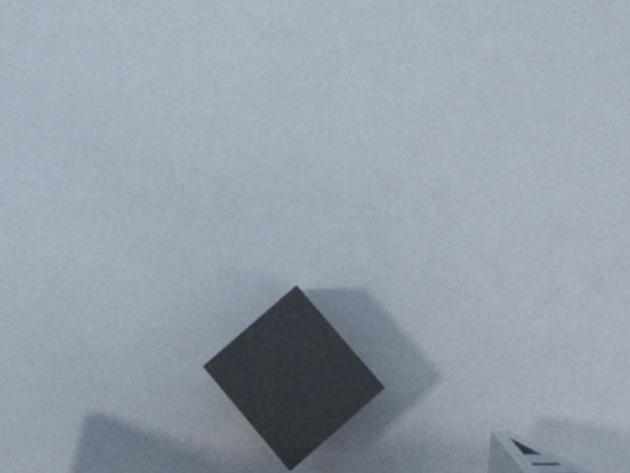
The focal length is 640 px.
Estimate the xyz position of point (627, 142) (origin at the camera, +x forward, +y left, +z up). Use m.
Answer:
(0.139, -0.066, 0.020)

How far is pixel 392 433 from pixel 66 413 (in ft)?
0.23

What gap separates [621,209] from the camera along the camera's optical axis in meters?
0.14

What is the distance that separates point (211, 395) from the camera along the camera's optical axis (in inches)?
5.26

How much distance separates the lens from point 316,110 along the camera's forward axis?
0.463ft

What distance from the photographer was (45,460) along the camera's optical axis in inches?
5.20

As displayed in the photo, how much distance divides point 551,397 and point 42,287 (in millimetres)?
110

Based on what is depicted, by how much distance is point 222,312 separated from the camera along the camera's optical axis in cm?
13.6

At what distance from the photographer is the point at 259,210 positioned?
0.14 m

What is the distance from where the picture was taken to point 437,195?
13.8cm

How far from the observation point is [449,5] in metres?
0.14

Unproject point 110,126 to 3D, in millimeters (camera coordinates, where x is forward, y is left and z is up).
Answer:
(141, 45, 24)

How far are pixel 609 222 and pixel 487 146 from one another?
0.03 meters

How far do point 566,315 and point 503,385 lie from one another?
0.064 ft
